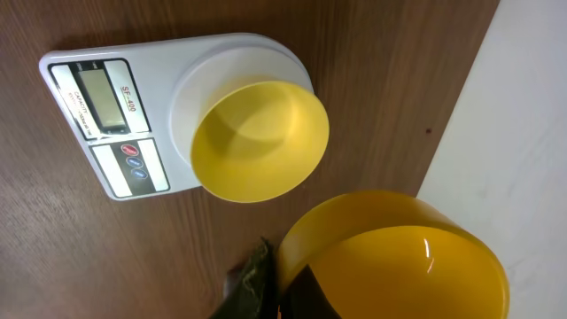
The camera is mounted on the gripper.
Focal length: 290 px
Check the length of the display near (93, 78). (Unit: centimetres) I'd say 4.9cm.
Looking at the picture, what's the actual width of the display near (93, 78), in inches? I'd put it at 0.7in.
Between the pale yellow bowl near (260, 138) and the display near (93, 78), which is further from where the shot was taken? The pale yellow bowl is deeper.
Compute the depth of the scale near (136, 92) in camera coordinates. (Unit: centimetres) Maybe 23.8cm.
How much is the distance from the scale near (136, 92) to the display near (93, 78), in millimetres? Approximately 32mm.
